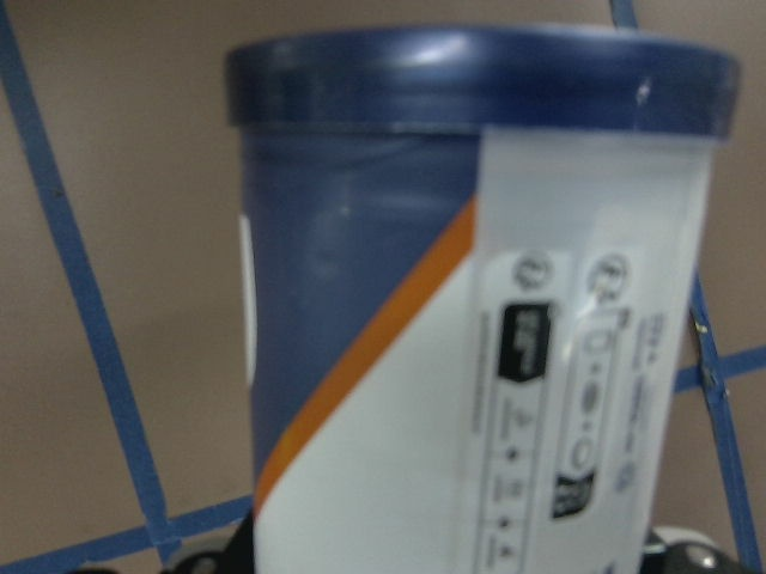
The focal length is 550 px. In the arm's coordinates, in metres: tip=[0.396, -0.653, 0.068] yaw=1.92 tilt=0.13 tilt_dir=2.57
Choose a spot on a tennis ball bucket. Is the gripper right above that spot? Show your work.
Tennis ball bucket: at (474, 212)
Where the gripper would land: (398, 426)
Error right in the picture ≈ -0.010 m (measured in the arm's xy plane; from this camera angle, the point appears right of the landing spot)
Error up in the picture ≈ 0.069 m
Picture right, in the arm's axes = (cos(yaw), sin(yaw)) = (cos(1.92), sin(1.92)) = (-0.342, 0.940)
Picture up, in the arm's axes = (-sin(yaw), cos(yaw)) = (-0.940, -0.342)
Move = error right × picture right + error up × picture up = -0.010 × (-0.342, 0.940) + 0.069 × (-0.940, -0.342) = (-0.061, -0.033) m
Target = tip + move = (0.396, -0.653) + (-0.061, -0.033) = (0.335, -0.686) m
Distance to move = √((-0.061)² + (-0.033)²) = 0.069 m
Lined up (within 0.02 m)? 0.069 ≥ 0.02, so no
